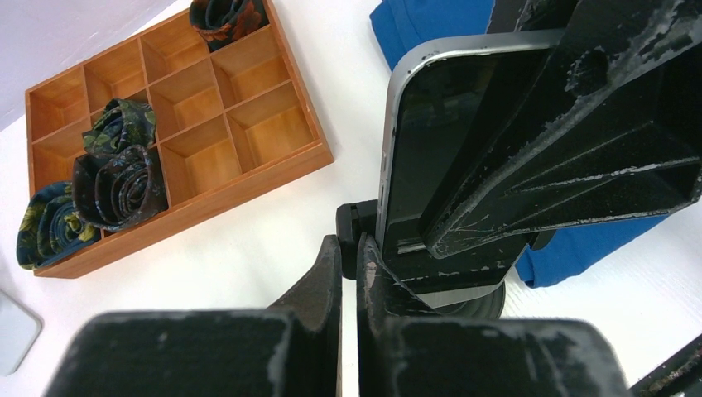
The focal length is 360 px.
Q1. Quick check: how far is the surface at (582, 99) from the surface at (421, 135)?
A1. ~3.8 cm

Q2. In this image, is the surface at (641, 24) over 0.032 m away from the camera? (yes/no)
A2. yes

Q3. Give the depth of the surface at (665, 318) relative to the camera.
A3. I'd say 29.8 cm.

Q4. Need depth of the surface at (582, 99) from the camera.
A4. About 7.5 cm from the camera.

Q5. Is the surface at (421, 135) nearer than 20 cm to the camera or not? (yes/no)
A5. yes

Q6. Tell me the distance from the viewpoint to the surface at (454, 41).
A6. It's 8.2 cm away.

